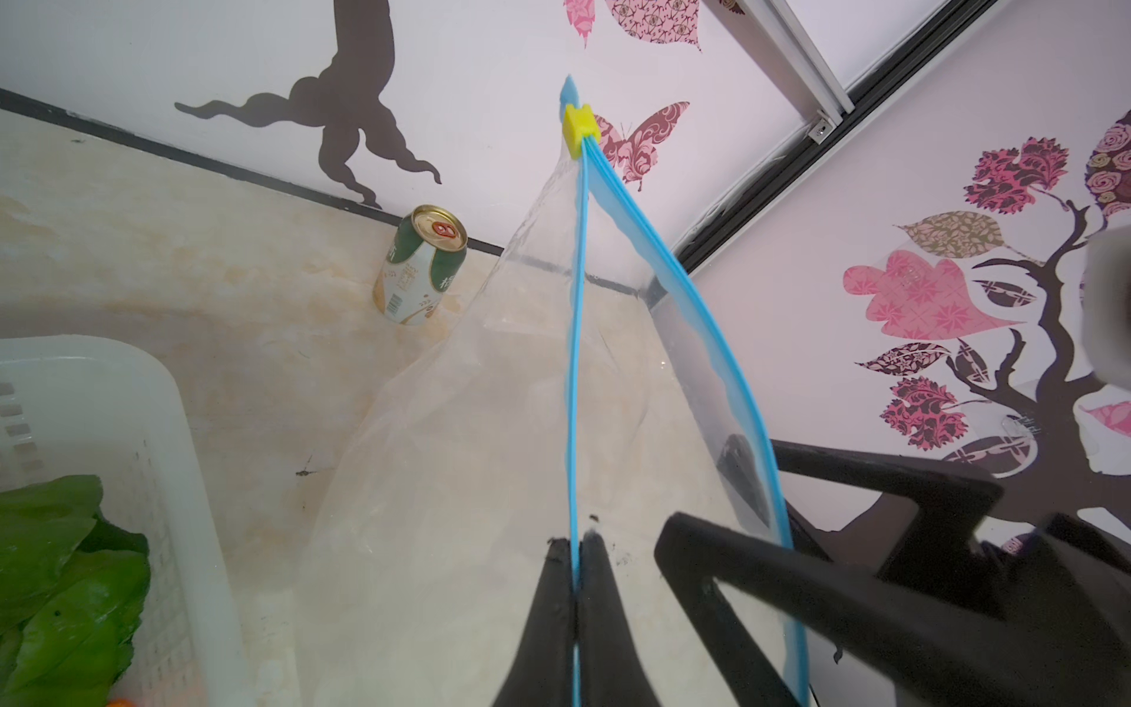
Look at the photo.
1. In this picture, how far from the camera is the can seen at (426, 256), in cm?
36.0 centimetres
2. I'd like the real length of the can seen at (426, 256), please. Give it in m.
0.120 metres
